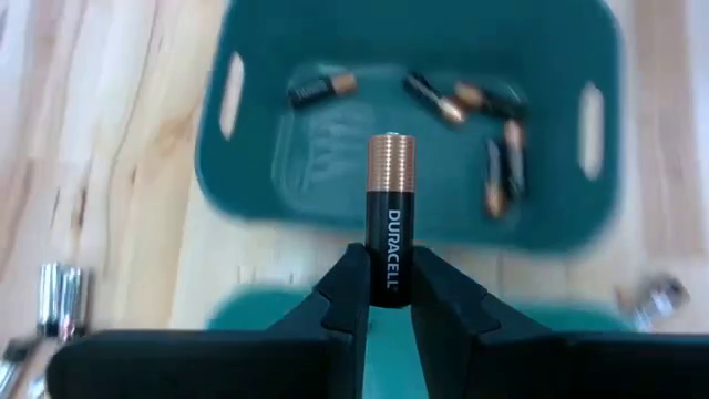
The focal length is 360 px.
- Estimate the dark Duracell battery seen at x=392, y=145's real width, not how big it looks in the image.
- 12 mm
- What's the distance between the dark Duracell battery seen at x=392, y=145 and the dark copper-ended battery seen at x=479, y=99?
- 170 mm
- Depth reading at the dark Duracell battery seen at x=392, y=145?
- 100 mm
